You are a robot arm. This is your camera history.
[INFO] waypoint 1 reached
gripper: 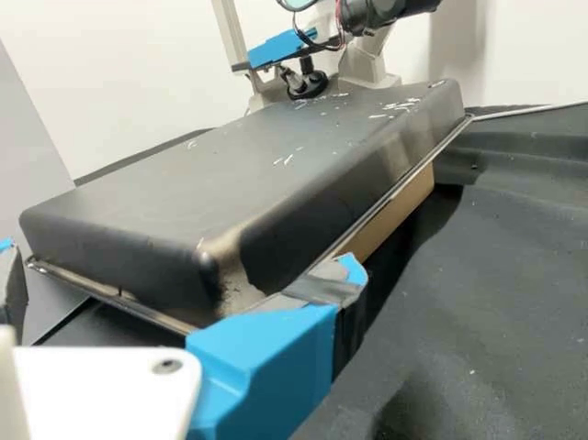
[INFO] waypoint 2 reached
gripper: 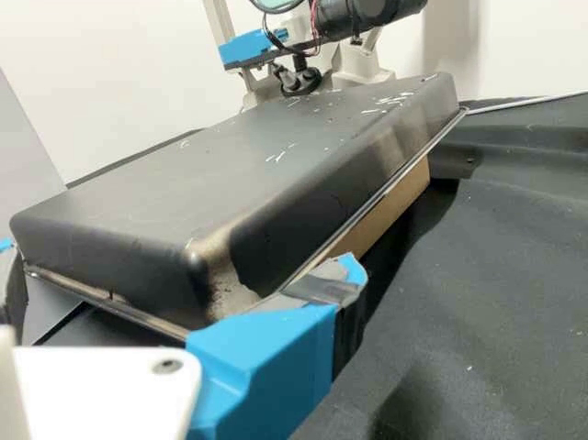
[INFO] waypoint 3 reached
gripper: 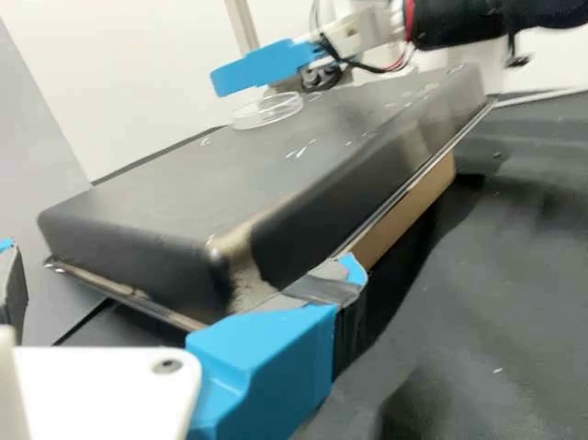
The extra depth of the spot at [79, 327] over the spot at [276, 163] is 11cm.
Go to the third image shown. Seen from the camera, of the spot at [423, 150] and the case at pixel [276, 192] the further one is the spot at [423, 150].
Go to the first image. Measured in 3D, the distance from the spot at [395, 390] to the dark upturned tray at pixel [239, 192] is 15cm.
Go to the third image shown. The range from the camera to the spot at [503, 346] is 24cm.
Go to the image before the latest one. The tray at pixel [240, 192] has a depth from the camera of 25cm.
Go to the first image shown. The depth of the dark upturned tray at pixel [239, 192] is 26cm.
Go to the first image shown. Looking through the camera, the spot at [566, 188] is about 39cm away.
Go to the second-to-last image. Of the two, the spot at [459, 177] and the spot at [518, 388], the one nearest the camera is the spot at [518, 388].
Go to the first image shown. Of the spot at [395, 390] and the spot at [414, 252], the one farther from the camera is the spot at [414, 252].
